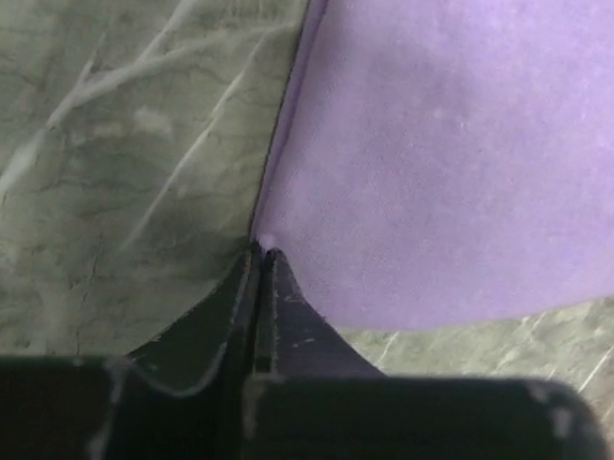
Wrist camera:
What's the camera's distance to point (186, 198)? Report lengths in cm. About 13.5 centimetres from the camera.
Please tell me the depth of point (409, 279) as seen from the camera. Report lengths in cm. It's 16.9 centimetres away.
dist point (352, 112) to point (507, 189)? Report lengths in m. I'd say 0.059 metres.
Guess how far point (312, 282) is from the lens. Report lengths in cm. Close to 15.7 centimetres.
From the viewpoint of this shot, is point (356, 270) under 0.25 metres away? yes
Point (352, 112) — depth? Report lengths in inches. I'd estimate 5.5 inches.
